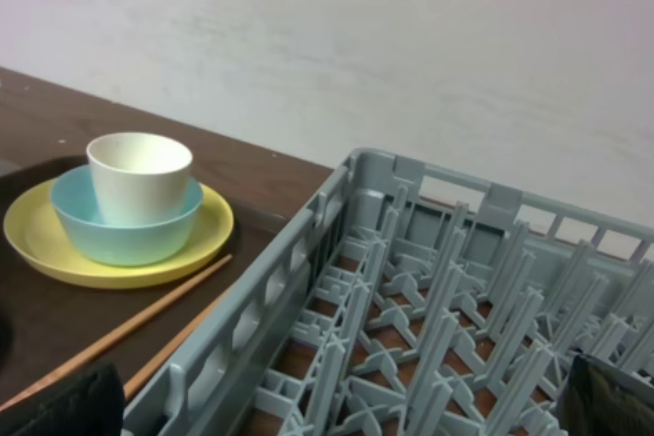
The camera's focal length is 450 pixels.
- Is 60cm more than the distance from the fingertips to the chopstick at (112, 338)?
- Yep.
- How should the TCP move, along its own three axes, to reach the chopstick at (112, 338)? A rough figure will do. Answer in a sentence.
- Move the gripper 15cm to the left, 12cm down and 17cm forward.
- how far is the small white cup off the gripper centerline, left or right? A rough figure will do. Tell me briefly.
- Looks like 16cm to the left.
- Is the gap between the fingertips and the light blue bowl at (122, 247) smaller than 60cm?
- Yep.
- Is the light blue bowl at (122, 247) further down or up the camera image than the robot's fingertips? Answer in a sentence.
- The light blue bowl at (122, 247) is further up in the camera image.
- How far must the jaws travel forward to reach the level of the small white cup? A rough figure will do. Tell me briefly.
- Still 29cm.
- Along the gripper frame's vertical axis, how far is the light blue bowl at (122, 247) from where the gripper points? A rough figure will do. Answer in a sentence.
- The gripper should go 8cm down.
